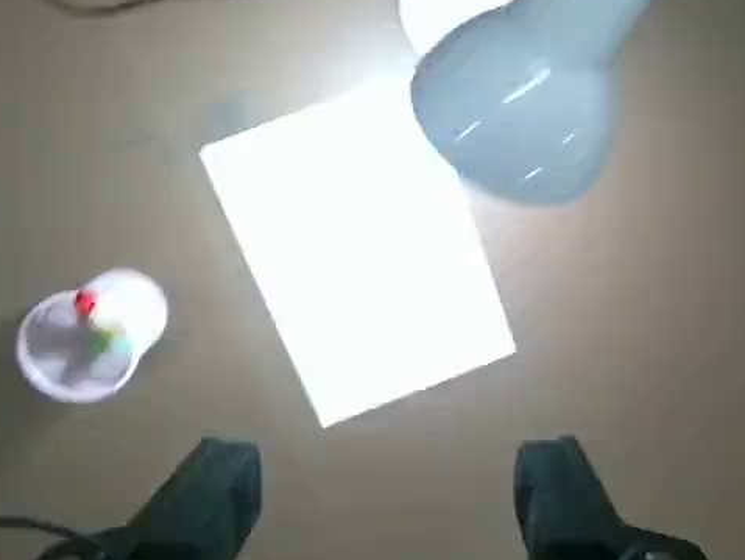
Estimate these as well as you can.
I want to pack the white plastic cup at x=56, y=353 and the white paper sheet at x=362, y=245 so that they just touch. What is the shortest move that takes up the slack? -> Approximately 0.079 m
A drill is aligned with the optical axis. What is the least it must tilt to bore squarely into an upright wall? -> Approximately 77 deg
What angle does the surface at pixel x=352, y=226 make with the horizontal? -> Approximately 0 deg
